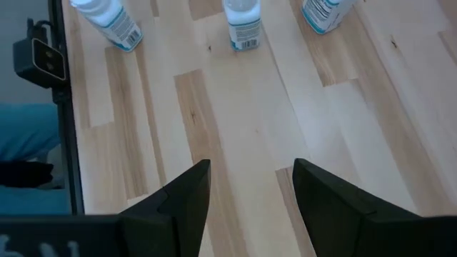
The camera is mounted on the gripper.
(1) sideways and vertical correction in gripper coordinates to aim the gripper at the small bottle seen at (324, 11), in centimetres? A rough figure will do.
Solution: Right: 9cm; up: 9cm.
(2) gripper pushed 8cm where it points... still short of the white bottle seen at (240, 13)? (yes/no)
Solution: Yes.
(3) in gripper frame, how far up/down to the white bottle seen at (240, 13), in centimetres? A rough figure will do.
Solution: Up: 9cm.
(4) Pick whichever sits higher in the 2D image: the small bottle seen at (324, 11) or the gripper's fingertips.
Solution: The small bottle seen at (324, 11).
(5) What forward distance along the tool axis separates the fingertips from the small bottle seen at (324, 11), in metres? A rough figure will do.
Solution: Roughly 0.20m.
